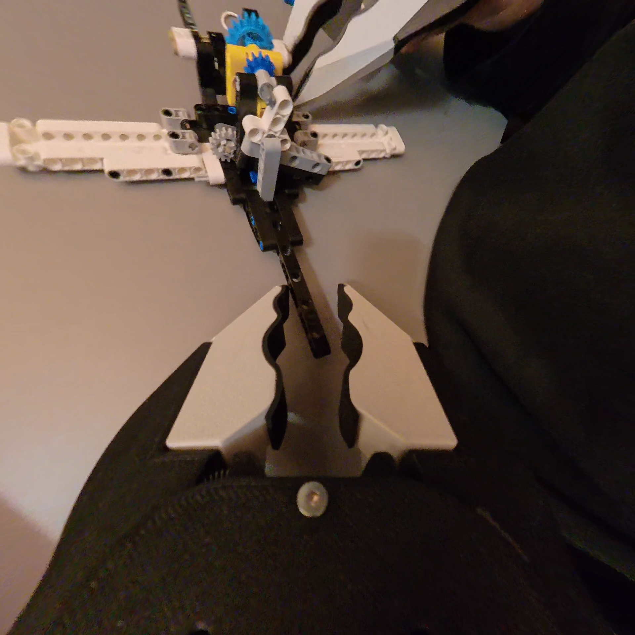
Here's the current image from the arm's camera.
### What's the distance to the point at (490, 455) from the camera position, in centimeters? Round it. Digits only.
6

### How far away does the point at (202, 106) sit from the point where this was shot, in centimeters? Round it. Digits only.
15

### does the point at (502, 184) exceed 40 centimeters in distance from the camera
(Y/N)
N

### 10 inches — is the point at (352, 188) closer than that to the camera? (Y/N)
Y

